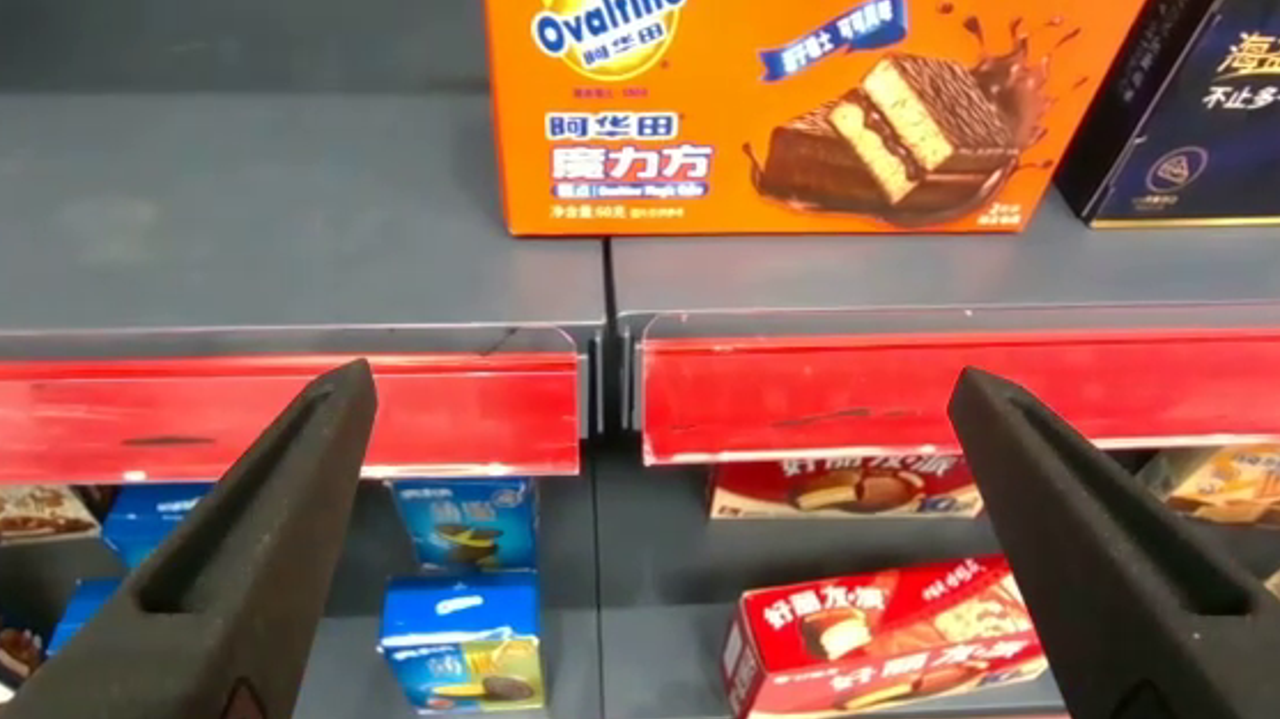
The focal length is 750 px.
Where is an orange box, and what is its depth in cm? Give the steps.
Location: (803, 111)
Edges: (492, 117), (1081, 117)
Span in the image = 1081 - 492 = 589 px
Actual span ≈ 17.4 cm
Distance from the camera = focal length · actual span / span in the image = 750 · 17.4 / 589 = 22.2 cm
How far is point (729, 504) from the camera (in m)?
0.620
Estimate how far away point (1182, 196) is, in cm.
25.1
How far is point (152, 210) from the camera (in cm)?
26.4
